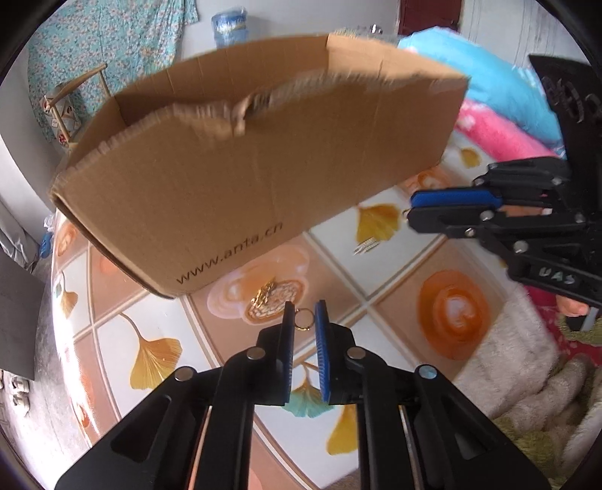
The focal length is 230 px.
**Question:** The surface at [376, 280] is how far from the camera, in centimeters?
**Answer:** approximately 15.0 cm

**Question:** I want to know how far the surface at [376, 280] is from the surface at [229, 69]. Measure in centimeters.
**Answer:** approximately 28.6 cm

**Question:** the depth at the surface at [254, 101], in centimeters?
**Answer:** approximately 7.3 cm

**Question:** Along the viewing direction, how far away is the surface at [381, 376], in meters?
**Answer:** approximately 0.066 m

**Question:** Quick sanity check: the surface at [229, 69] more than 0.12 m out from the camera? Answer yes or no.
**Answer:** yes

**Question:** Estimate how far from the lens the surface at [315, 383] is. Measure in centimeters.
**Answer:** approximately 11.8 cm

